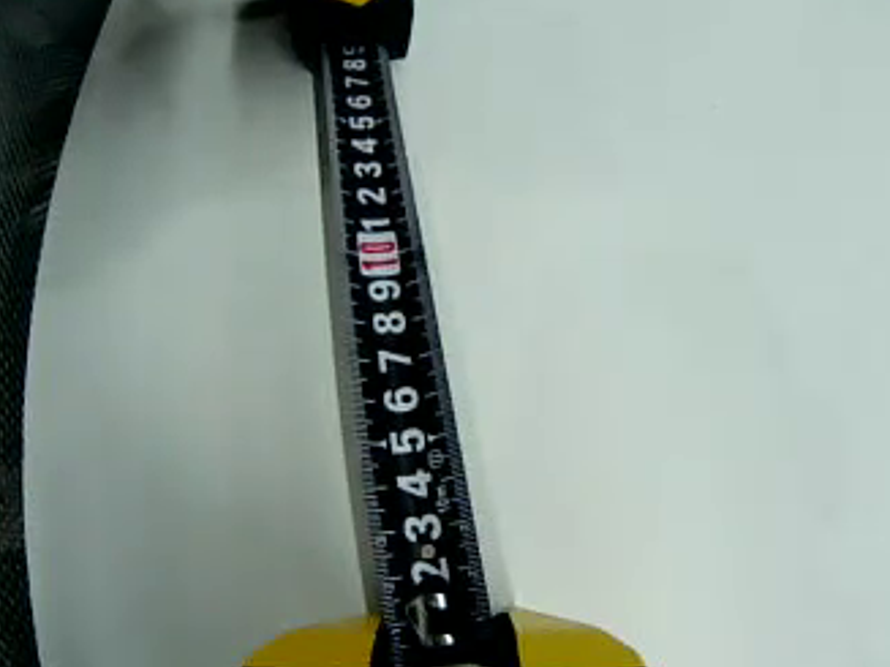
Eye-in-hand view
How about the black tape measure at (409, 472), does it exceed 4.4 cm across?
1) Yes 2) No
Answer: 2
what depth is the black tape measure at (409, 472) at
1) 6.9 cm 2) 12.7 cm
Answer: 2
